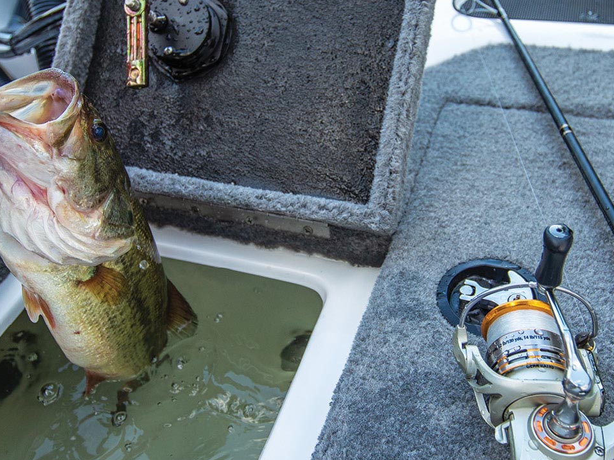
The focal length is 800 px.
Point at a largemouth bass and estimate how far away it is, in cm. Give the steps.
Location: (73, 226)
Edges: (8, 85), (138, 374)
Size in the image = √((138 − 8)² + (374 − 85)²) = 317 px
Real size ≈ 24.0 cm
Distance from the camera = focal length × real size ÷ size in the image = 800 × 24.0 ÷ 317 = 60.6 cm
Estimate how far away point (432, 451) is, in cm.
58.4
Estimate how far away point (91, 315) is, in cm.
65.2
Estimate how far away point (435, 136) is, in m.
0.885
